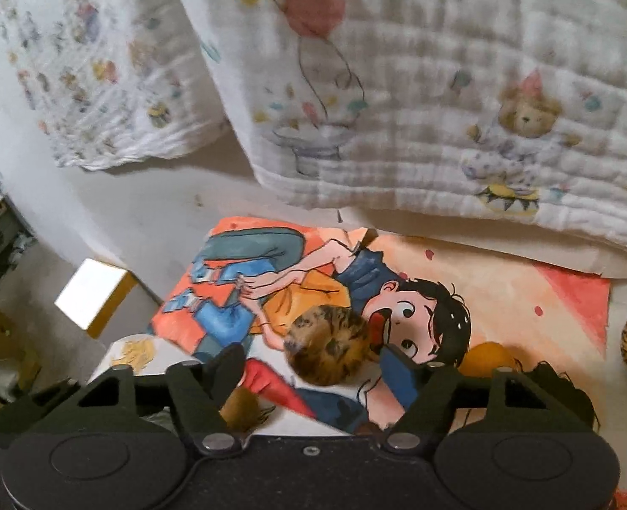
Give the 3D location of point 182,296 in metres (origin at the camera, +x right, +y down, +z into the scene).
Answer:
(-0.121, 0.037, 0.272)

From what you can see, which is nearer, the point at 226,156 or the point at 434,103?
the point at 434,103

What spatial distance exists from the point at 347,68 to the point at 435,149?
0.054m

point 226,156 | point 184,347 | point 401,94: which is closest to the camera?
point 401,94

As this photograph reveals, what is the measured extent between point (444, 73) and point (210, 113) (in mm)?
159

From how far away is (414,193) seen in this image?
0.149 meters

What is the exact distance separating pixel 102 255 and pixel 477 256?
40.53 inches

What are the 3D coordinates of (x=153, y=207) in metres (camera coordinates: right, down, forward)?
(-0.232, -0.072, 0.414)

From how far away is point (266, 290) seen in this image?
25.3cm

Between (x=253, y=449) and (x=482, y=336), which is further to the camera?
(x=482, y=336)

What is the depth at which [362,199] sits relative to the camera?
15.6cm

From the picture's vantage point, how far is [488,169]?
0.133m

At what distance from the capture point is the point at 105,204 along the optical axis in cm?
50.9

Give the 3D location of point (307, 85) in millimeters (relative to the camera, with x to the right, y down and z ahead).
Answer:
(-3, -71, 119)

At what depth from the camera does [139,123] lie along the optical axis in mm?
246

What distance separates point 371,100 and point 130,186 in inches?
16.09

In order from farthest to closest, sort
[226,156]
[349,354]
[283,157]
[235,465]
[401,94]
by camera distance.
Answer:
1. [226,156]
2. [349,354]
3. [283,157]
4. [401,94]
5. [235,465]

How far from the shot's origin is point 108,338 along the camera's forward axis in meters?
0.748

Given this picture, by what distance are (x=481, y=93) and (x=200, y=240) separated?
0.389m

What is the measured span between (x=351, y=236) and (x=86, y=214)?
709mm

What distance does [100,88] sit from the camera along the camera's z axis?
249mm

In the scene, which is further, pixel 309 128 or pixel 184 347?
pixel 184 347

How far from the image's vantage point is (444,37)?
99mm
